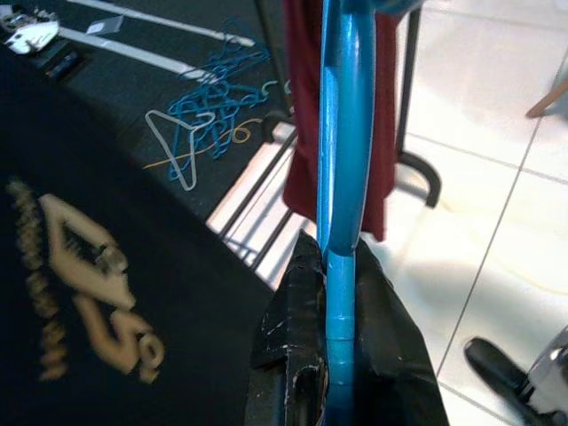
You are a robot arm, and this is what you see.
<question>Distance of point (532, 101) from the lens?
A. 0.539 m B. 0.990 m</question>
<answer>B</answer>
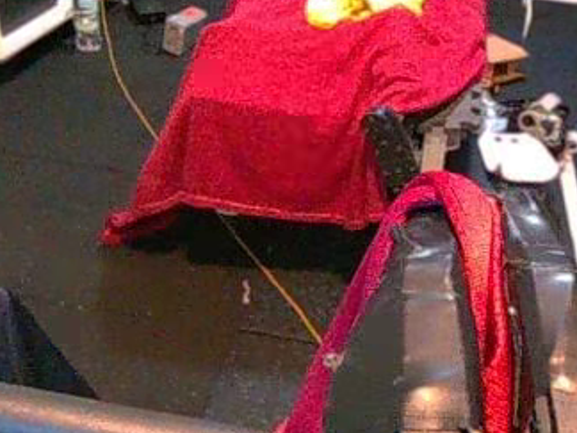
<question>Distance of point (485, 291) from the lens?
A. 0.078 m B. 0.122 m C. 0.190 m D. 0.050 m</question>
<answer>A</answer>
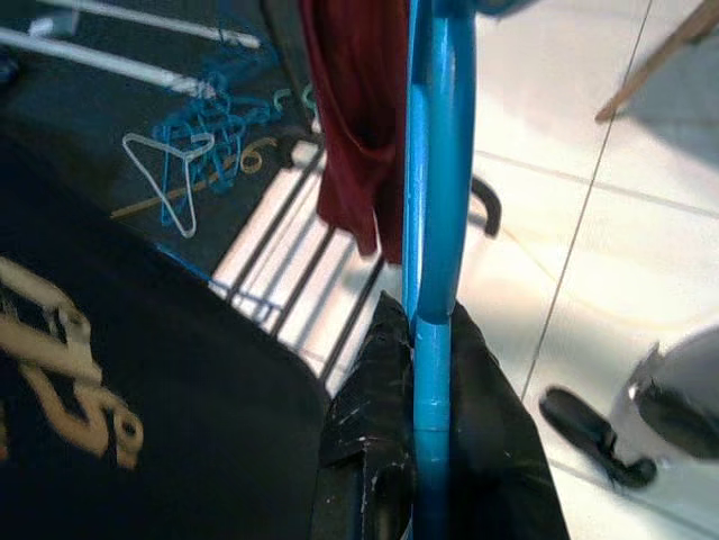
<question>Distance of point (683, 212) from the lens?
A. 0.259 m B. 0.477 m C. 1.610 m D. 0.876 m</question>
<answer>D</answer>
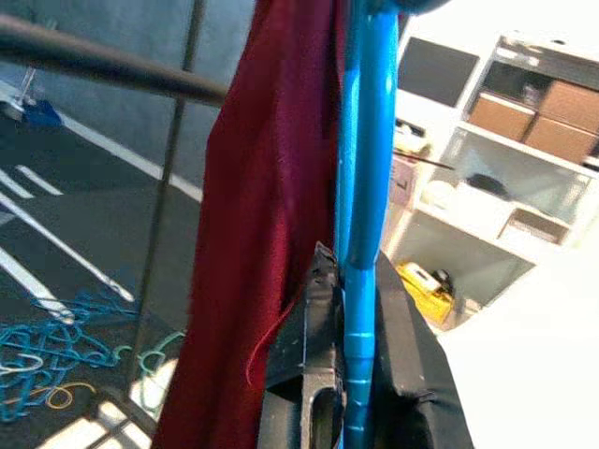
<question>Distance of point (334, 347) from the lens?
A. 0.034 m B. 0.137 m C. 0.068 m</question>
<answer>C</answer>
